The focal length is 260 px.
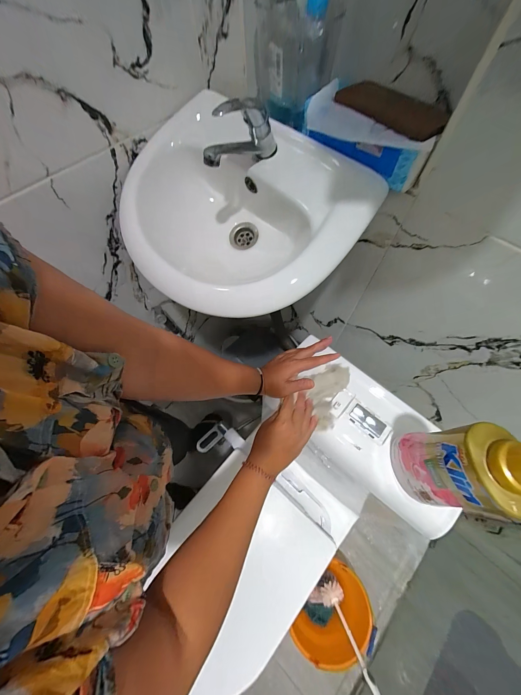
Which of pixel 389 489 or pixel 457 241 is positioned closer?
pixel 457 241

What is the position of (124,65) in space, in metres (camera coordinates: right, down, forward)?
(-0.206, -0.427, 0.392)

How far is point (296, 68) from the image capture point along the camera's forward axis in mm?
412

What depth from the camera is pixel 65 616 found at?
0.158 m

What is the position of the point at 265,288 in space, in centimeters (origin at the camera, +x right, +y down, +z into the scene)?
(0.7, -8.5, 37.6)

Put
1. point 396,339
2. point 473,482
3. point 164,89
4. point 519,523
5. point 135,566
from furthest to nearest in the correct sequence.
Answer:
point 519,523
point 396,339
point 164,89
point 473,482
point 135,566

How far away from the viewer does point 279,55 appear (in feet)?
1.219

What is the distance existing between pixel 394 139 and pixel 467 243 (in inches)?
6.92

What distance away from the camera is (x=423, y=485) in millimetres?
353

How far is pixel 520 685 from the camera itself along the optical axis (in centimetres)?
79.5

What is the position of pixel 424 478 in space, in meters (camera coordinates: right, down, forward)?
(0.220, 0.175, 0.346)

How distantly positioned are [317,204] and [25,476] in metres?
0.513

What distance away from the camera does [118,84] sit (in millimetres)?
412

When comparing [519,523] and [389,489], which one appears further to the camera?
[519,523]

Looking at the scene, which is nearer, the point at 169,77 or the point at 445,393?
the point at 169,77

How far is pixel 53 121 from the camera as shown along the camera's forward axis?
38.0 centimetres

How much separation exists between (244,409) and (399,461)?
2.704ft

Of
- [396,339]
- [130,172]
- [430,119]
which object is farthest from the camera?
[396,339]

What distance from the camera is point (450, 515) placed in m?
0.401

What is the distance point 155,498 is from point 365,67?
0.713 m

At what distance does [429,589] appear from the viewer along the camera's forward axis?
0.927 meters

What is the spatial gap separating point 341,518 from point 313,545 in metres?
0.107

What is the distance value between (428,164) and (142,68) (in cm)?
45.5
